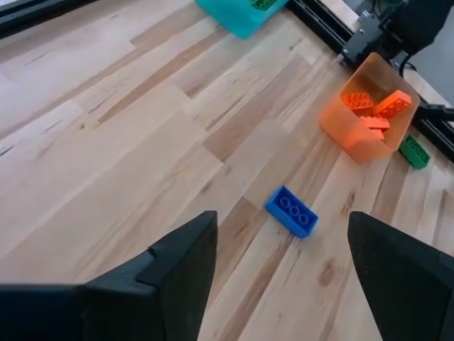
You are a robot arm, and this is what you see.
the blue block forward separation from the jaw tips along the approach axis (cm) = 25
